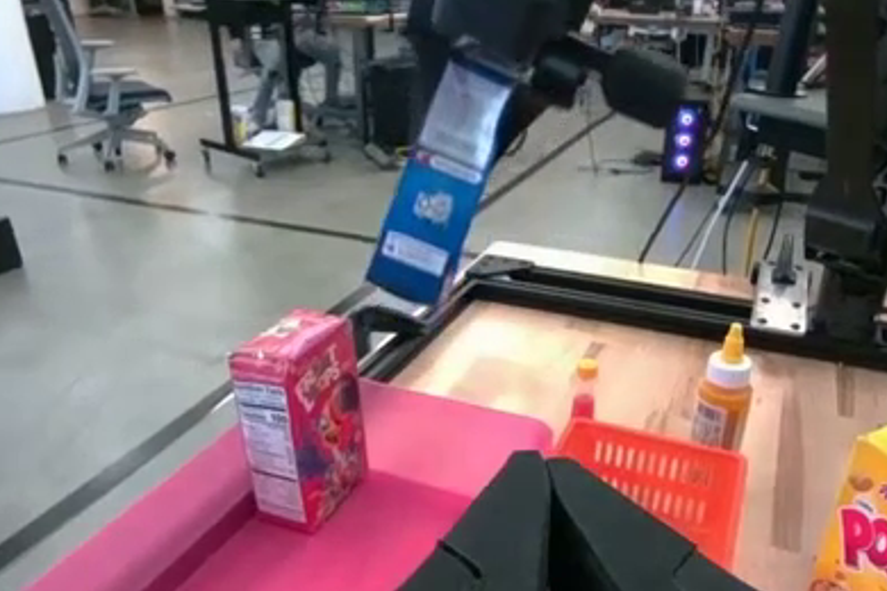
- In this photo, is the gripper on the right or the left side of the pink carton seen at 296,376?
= right
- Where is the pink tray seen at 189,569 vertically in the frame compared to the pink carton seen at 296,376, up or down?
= down
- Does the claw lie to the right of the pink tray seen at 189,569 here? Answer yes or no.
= yes
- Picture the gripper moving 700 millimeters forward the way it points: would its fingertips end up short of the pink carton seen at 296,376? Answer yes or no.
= no
